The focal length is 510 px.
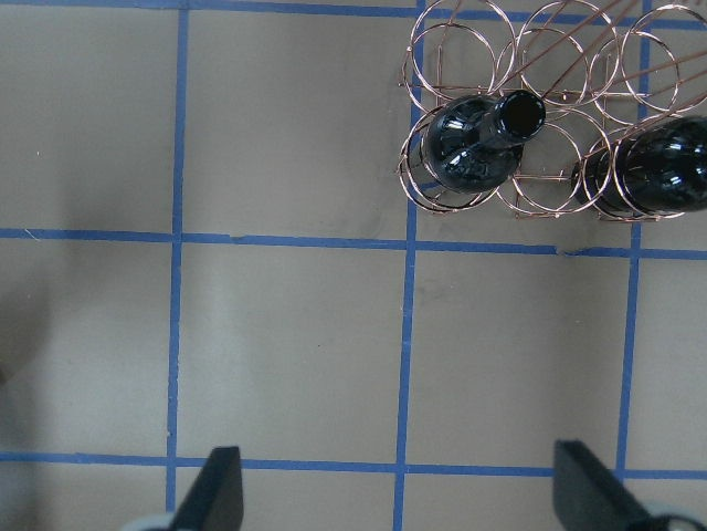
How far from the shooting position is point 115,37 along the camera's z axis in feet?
1.720

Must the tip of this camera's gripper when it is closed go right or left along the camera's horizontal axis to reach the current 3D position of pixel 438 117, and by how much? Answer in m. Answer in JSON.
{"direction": "right", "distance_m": 0.049}

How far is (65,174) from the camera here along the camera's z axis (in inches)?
20.92

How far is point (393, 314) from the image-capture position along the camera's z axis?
542 mm

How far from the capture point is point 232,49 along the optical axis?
526 mm

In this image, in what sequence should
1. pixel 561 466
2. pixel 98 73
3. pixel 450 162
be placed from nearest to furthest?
pixel 561 466 < pixel 450 162 < pixel 98 73

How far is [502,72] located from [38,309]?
544 millimetres

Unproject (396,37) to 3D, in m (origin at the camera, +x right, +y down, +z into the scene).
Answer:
(0.041, -0.234, 0.528)

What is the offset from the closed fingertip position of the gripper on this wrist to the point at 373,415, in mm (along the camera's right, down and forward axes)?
(7, 102, 387)

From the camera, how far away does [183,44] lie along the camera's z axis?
52.5cm

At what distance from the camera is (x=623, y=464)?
1.810 ft

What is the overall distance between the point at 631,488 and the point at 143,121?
64.8 centimetres

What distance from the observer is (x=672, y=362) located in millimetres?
547

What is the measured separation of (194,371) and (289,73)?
0.325 metres

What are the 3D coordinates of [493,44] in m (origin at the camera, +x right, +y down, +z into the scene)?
(0.142, -0.228, 0.531)

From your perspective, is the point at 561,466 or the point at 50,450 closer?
the point at 561,466

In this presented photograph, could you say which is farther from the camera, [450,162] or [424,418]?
[424,418]

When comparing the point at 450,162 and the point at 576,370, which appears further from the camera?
the point at 576,370

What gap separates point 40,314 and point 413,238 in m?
0.400

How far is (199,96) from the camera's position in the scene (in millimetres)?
528

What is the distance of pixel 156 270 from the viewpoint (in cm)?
53.7

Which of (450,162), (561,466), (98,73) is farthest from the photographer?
(98,73)

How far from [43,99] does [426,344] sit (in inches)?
18.58

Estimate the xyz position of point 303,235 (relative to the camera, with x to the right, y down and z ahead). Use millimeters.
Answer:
(-55, -32, 537)

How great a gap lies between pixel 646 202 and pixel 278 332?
360 mm

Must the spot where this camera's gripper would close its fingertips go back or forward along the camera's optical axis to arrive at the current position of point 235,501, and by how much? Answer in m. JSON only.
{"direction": "back", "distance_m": 0.023}

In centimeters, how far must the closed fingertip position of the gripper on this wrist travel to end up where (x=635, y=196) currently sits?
34.6
